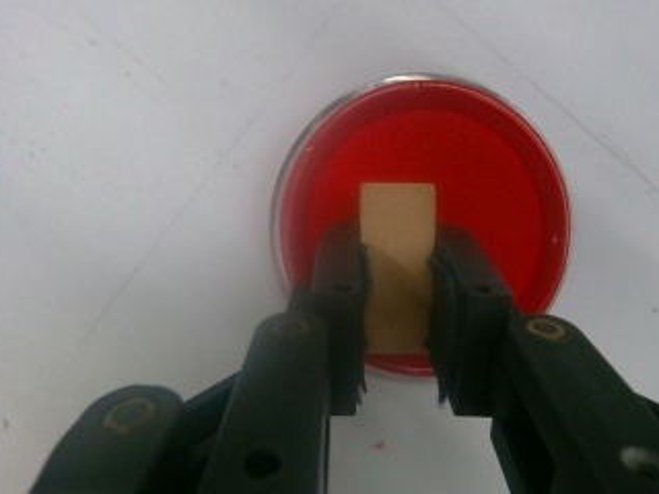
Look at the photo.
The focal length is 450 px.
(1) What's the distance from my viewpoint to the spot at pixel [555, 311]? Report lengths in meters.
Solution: 0.133 m
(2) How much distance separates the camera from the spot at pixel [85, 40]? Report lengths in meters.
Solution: 0.122 m
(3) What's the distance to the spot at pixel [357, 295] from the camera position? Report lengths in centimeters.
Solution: 7.6 cm
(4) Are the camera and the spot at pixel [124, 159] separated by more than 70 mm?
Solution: yes
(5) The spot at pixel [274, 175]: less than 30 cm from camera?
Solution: yes
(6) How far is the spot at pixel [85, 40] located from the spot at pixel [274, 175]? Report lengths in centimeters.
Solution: 6.1 cm
